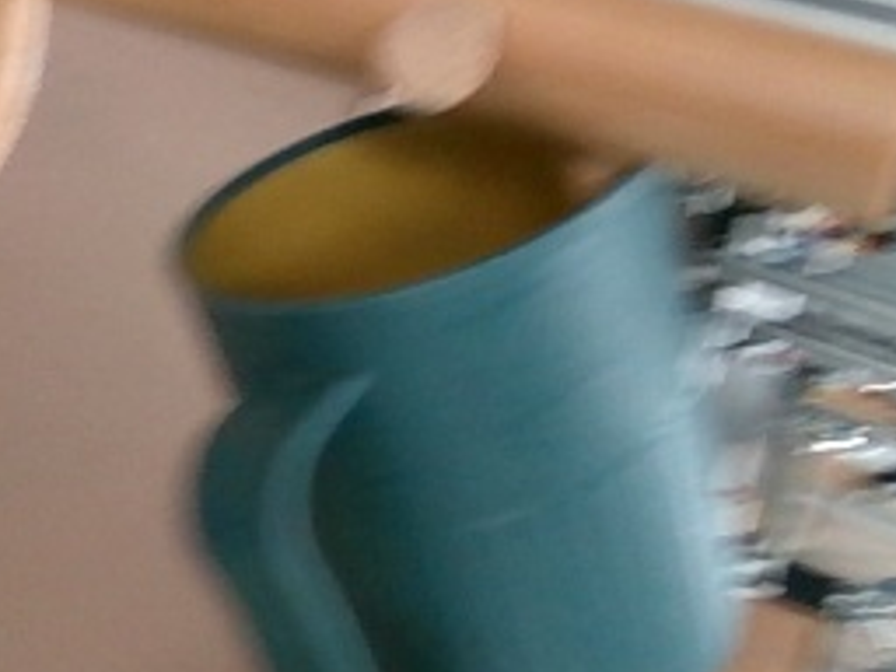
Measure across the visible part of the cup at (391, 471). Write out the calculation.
Real span ~ 8.2 cm
Opposite edges: (198, 499), (704, 427)
Apparent span = sqrt((704 - 198)**2 + (499 - 427)**2) = 511 px
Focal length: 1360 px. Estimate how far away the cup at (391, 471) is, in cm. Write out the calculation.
Depth = focal length * real span / apparent span = 1360 * 8.2 / 511 = 21.8 cm
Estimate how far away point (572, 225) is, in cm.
19.2
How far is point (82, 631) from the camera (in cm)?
65.0
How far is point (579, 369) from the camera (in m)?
0.198
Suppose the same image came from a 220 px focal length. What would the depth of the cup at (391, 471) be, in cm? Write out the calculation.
Depth = focal length * real span / apparent span = 220 * 8.2 / 511 = 3.5 cm
